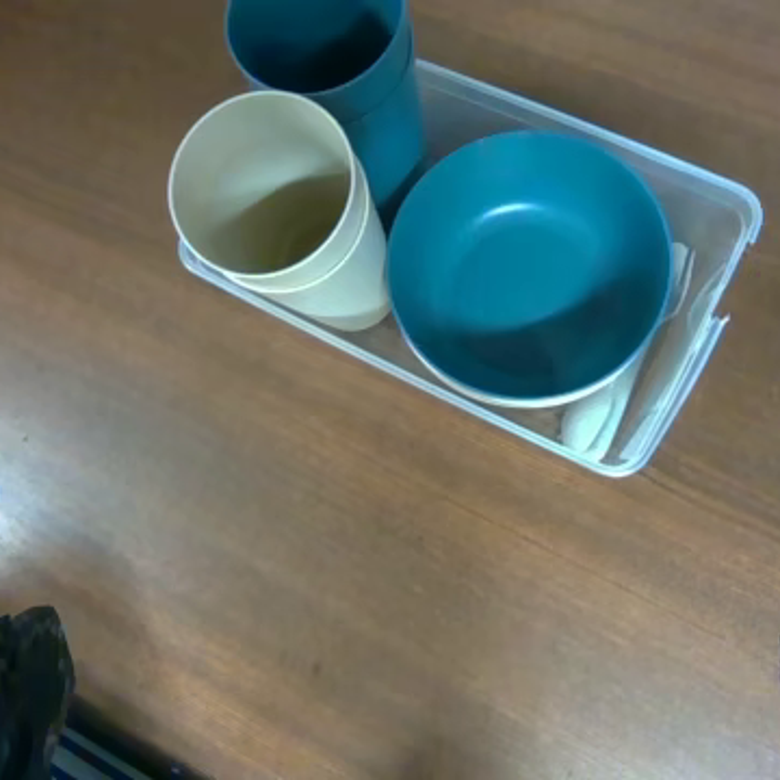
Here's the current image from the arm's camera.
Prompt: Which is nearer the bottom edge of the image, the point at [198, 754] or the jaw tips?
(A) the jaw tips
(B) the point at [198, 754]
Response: B

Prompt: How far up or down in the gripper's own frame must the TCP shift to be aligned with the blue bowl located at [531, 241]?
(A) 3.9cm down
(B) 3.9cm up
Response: A

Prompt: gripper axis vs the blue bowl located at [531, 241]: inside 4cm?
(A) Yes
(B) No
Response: B

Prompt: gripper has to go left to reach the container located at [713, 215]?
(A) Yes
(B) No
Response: B

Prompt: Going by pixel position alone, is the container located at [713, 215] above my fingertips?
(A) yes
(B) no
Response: A

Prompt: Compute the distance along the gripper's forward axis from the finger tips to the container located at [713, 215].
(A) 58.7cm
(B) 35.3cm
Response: B

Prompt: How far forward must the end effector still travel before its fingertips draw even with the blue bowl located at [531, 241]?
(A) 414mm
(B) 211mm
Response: A

